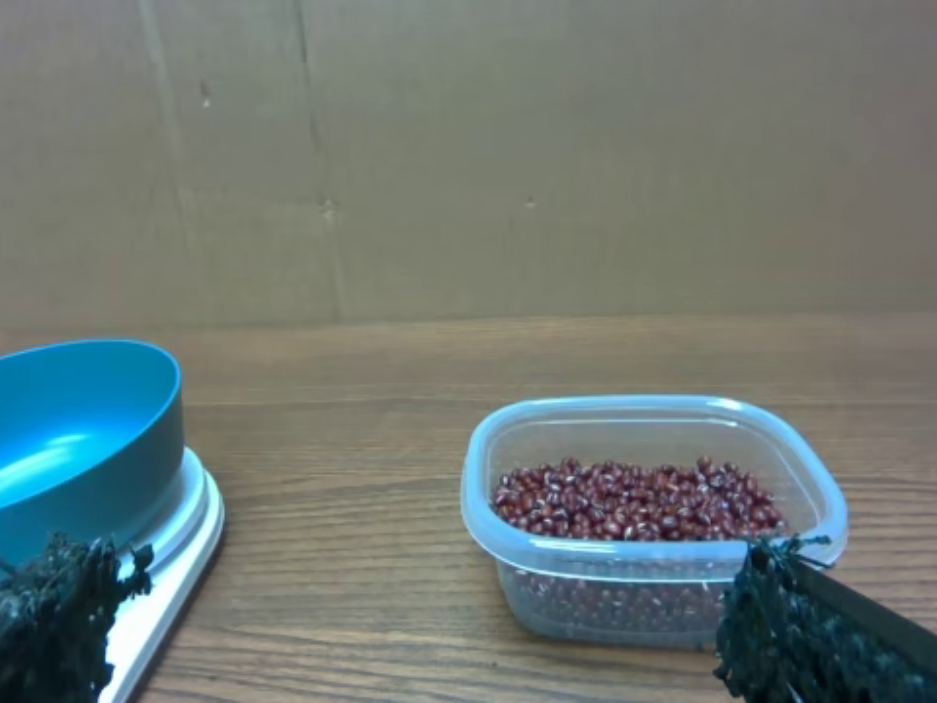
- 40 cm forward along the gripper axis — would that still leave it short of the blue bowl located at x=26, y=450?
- No
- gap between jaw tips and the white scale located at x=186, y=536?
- Approximately 27.8 cm
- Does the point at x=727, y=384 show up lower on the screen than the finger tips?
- No
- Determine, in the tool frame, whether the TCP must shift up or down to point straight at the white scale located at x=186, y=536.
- Down
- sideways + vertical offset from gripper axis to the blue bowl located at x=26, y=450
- Left: 24.8 cm; down: 14.4 cm
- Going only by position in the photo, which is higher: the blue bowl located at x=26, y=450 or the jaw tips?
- The blue bowl located at x=26, y=450
